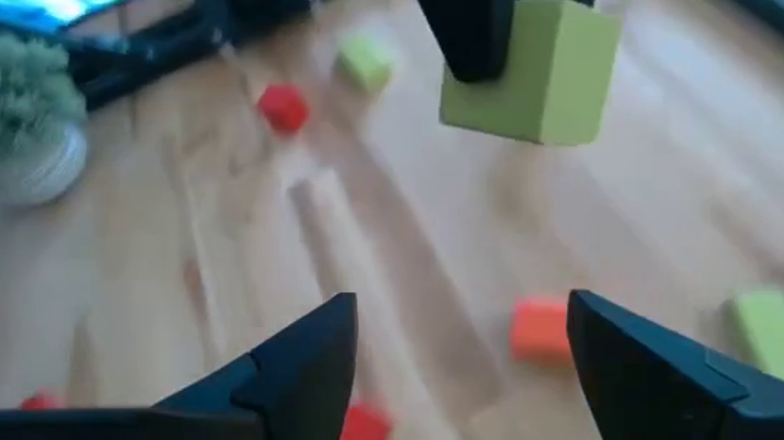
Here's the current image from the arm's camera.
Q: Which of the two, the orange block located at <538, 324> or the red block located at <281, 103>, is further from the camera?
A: the red block
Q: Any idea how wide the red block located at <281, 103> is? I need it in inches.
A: about 1.7 inches
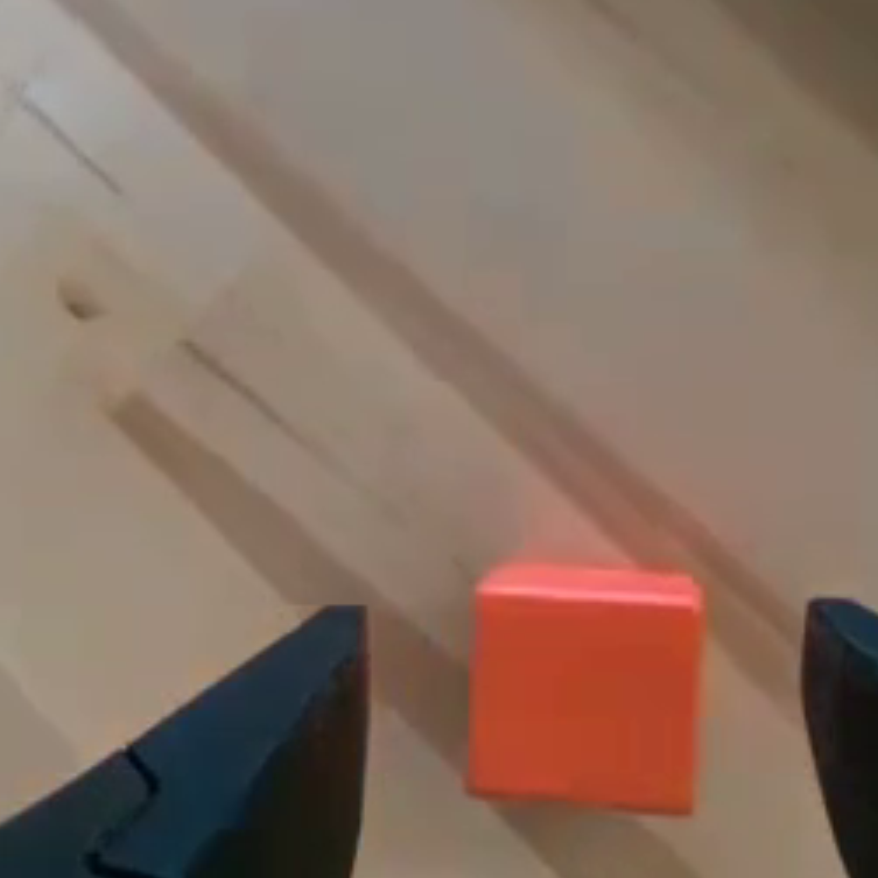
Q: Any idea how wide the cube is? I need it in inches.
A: about 1.2 inches
